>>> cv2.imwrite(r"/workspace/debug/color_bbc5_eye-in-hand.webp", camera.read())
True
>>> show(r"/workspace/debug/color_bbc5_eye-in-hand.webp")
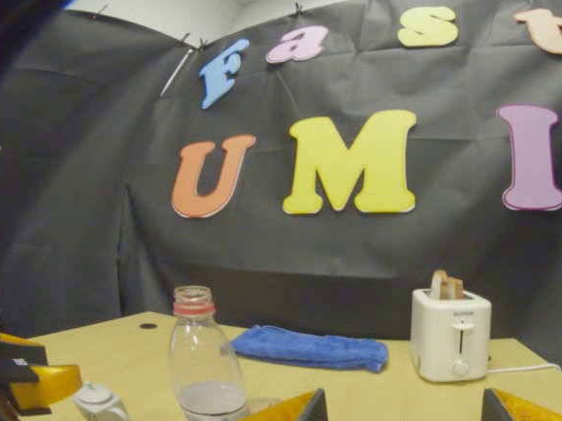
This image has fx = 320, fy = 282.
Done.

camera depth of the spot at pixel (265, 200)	888 mm.
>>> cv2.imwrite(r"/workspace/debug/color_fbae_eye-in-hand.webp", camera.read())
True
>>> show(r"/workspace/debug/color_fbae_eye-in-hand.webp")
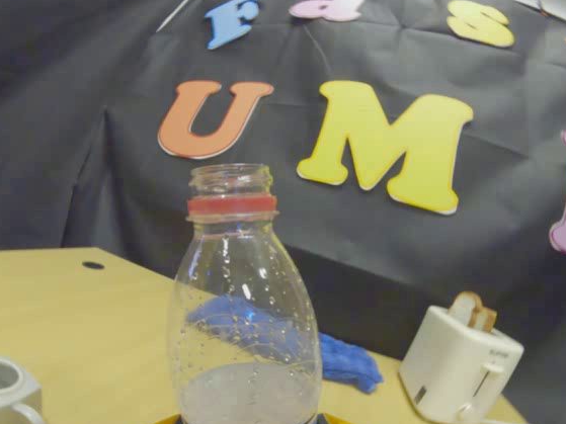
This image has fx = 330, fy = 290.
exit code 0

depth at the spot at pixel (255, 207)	108 mm.
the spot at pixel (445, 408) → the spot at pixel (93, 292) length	642 mm.
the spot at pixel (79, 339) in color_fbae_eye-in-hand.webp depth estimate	338 mm.
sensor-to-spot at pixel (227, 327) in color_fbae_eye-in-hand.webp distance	93 mm.
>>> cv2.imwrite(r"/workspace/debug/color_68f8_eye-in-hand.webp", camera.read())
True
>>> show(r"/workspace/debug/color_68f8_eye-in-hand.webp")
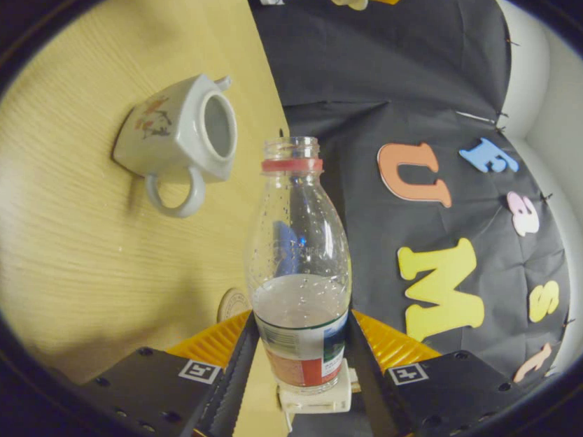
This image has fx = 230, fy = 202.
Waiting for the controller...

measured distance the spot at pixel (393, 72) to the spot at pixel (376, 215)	760 mm.
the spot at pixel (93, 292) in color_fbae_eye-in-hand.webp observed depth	521 mm.
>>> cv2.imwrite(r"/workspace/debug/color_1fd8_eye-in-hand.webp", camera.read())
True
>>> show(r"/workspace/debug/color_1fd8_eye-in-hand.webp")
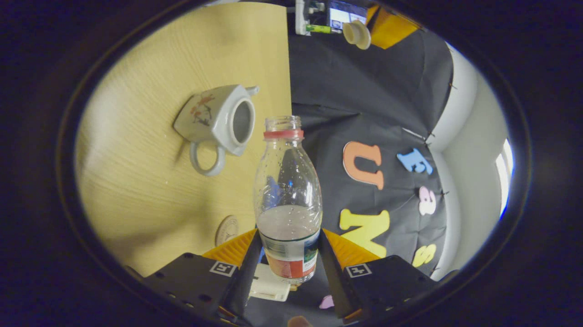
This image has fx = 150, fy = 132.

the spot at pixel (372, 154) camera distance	830 mm.
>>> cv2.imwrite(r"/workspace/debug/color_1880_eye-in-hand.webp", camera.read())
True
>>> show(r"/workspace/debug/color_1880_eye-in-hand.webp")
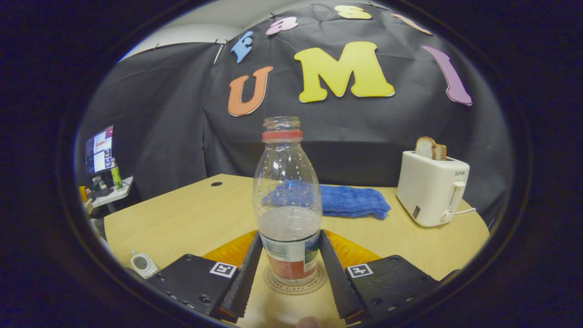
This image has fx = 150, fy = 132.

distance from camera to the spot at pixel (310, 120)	504 mm.
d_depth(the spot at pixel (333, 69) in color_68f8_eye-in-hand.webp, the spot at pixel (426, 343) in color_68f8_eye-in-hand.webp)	276 mm.
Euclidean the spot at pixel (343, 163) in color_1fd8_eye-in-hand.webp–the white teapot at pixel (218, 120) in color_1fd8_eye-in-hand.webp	759 mm.
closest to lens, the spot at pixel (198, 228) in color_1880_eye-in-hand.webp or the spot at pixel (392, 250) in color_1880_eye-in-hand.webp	The spot at pixel (392, 250) in color_1880_eye-in-hand.webp.
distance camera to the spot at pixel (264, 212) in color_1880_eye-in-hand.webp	103 mm.
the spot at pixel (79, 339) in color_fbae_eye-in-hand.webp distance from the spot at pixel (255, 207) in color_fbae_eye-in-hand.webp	394 mm.
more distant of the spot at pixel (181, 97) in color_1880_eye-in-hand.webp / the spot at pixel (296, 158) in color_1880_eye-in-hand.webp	The spot at pixel (181, 97) in color_1880_eye-in-hand.webp.
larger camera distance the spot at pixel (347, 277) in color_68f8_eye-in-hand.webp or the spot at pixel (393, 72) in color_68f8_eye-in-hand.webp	The spot at pixel (393, 72) in color_68f8_eye-in-hand.webp.
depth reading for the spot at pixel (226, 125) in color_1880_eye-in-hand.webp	730 mm.
